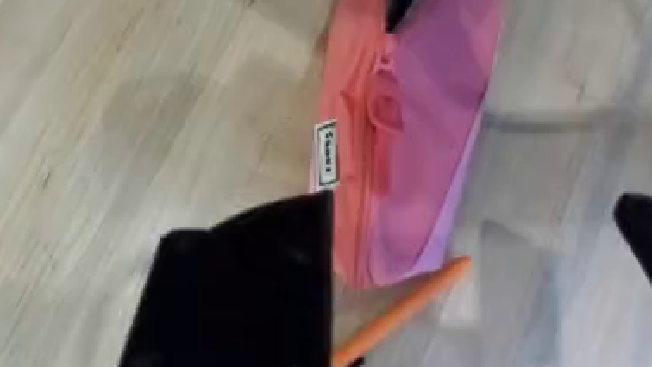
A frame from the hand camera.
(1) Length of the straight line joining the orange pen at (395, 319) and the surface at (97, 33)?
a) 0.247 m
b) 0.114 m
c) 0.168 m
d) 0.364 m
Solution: a) 0.247 m
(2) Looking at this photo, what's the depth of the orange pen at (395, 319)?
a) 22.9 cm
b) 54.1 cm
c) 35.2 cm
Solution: c) 35.2 cm
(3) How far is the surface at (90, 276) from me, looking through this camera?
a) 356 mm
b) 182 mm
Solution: a) 356 mm
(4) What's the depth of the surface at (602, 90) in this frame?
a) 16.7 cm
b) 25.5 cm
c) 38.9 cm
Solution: c) 38.9 cm
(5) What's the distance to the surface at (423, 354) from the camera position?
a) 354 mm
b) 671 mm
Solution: a) 354 mm
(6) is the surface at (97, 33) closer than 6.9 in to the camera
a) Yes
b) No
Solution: b) No
